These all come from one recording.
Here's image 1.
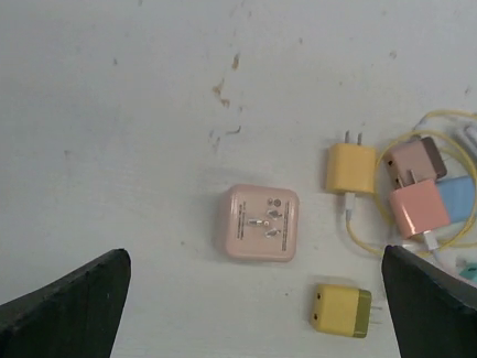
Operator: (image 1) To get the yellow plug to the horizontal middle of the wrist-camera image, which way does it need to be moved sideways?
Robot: Left
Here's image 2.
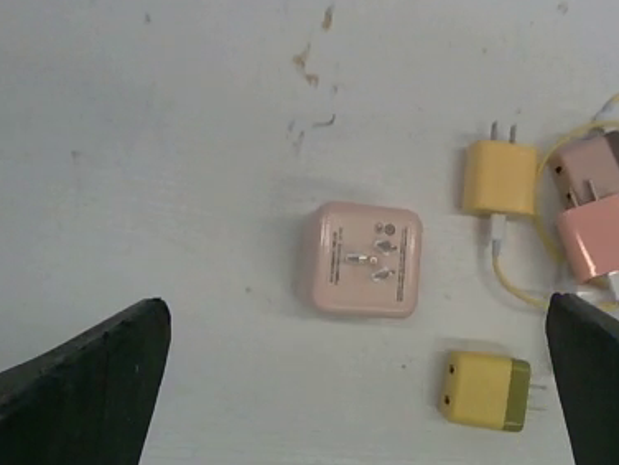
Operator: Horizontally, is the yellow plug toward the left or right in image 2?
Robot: Right
